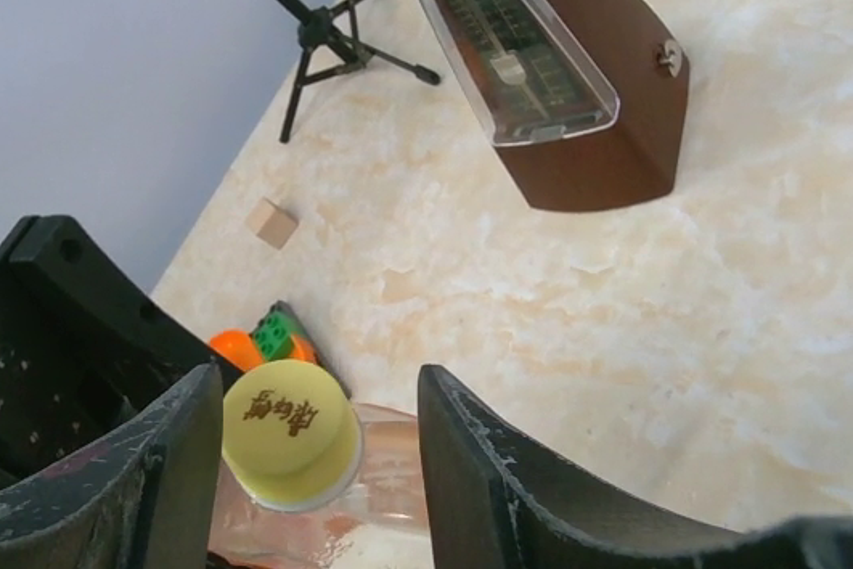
In a horizontally flipped copy of this photo, is the yellow cap at [294, 436] to the left or right of the brown metronome?
right
If this photo were printed and then turned round through a half circle, which side would the yellow cap at [294, 436] be on, right or left?
right
Sweeping sideways from the photo's centre, which direction gets you to the brown metronome before you hit the edge, left or right?
right
In pixel coordinates with the origin at the top-left and y increasing downward, which has the larger y value: the yellow cap at [294, 436] or the brown metronome?
the yellow cap
To bring the camera into contact with one of the brown metronome or the yellow cap at [294, 436], which needs more travel?
the brown metronome
